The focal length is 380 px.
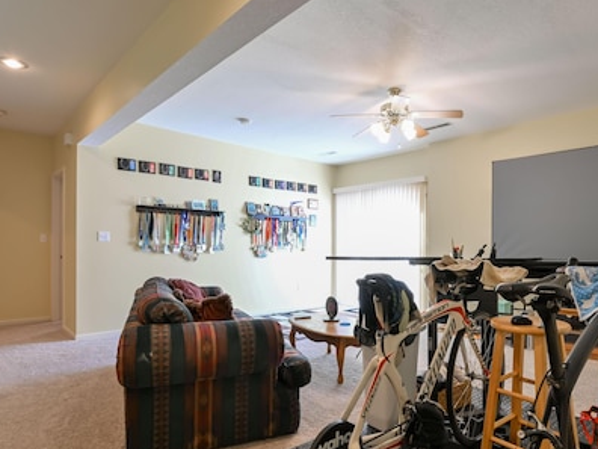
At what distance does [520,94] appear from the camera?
143 inches

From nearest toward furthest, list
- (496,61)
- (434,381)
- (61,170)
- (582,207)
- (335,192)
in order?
1. (434,381)
2. (496,61)
3. (582,207)
4. (61,170)
5. (335,192)

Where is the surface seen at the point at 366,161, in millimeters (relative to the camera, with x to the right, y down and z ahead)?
(1202, -1070, 6621)

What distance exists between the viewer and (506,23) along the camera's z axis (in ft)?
8.26

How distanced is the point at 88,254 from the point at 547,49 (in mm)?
5007

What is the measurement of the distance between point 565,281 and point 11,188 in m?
6.37

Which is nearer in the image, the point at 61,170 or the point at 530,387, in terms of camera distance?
the point at 530,387

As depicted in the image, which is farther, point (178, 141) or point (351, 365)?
point (178, 141)

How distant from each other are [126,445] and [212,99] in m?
3.22

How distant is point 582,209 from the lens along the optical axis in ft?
12.8

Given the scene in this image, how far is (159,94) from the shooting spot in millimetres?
3077

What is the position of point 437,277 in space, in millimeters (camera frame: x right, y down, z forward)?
(702, 269, 1850)

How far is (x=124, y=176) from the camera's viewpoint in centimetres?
502

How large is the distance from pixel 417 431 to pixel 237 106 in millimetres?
3733

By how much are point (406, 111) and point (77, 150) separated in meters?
3.64

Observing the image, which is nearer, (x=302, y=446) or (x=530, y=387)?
(x=302, y=446)

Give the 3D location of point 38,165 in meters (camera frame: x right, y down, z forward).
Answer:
(-3.51, -0.77, 5.75)

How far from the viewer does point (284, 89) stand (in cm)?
383

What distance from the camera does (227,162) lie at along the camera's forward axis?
5864mm

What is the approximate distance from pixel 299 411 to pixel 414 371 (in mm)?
754

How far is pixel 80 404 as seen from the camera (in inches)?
109

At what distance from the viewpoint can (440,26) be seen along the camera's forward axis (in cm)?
261

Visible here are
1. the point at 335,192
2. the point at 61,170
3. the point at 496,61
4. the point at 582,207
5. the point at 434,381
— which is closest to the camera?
the point at 434,381
